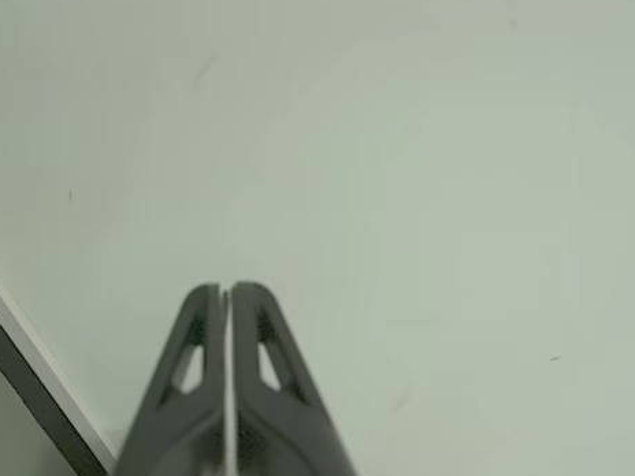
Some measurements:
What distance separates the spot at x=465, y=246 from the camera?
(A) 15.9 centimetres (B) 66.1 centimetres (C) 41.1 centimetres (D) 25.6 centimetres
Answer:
B
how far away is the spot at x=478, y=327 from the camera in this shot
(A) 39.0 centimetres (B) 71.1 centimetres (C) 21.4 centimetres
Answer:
B
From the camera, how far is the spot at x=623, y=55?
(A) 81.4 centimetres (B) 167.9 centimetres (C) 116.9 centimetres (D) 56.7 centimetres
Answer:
D
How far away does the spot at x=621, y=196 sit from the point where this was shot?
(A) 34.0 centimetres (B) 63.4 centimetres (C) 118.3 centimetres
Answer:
B
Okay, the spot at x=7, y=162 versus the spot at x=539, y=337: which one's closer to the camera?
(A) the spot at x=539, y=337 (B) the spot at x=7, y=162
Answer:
B
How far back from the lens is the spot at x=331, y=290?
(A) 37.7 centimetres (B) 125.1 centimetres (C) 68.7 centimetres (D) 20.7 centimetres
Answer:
C
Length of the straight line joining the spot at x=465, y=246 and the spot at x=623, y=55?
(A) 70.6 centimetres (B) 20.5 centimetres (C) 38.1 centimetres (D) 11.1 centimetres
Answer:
B
